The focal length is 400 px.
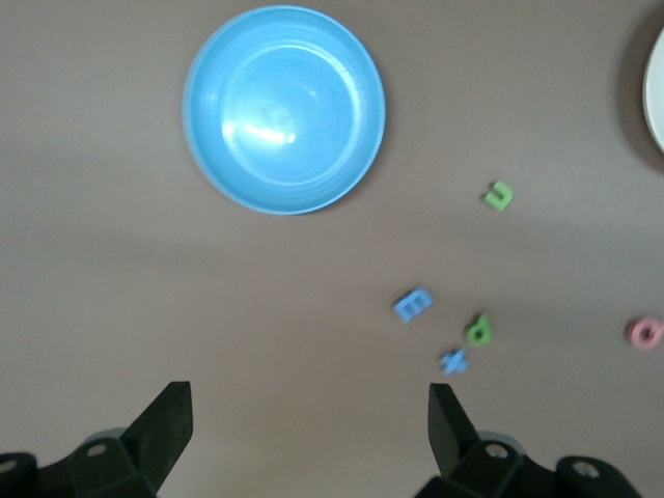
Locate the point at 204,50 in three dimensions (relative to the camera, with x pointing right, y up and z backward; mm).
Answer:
(-128, 199, -391)

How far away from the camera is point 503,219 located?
0.437m

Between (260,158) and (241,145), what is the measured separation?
0.080 ft

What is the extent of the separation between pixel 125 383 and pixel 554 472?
0.508 metres

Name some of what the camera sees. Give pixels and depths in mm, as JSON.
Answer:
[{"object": "blue plate", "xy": [283, 109], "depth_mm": 415}]

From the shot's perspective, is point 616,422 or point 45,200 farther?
point 616,422

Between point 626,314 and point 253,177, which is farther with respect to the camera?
point 626,314

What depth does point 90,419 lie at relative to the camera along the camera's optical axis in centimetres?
49.9

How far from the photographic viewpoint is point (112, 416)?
19.57 inches

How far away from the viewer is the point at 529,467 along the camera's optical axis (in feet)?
0.338

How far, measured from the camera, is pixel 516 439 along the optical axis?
0.487m

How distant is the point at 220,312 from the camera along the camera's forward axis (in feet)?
1.531

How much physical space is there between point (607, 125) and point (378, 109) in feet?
0.795

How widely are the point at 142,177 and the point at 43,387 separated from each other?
0.295 meters

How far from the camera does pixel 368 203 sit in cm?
43.7

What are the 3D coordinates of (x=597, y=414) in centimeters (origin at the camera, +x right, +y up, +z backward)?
(31.4, -19.3, -47.8)

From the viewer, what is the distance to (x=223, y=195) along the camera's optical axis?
44.0cm

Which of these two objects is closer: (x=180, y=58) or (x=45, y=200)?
(x=180, y=58)
